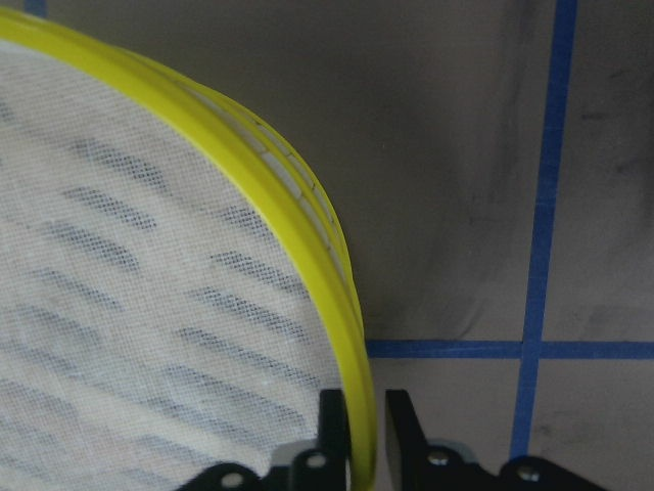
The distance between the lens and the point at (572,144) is 22.6 cm.
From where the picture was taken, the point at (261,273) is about 14.2 cm away.
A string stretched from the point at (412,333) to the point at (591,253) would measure 9.8 cm.
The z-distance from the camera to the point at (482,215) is 23.2 cm.
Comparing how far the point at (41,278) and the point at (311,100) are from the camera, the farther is the point at (311,100).
